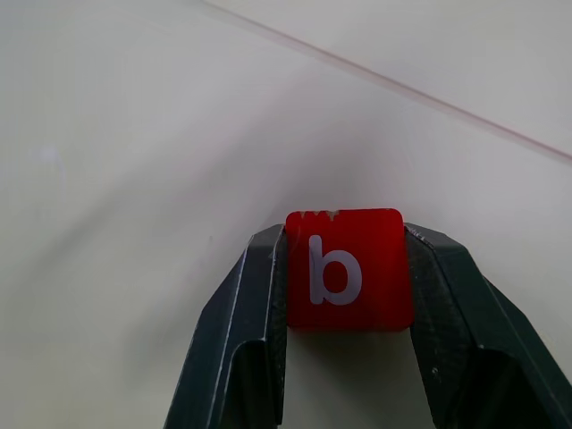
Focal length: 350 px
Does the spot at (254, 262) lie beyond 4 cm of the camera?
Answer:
yes
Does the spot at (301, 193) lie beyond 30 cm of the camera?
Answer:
no
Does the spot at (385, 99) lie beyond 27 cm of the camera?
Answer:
no
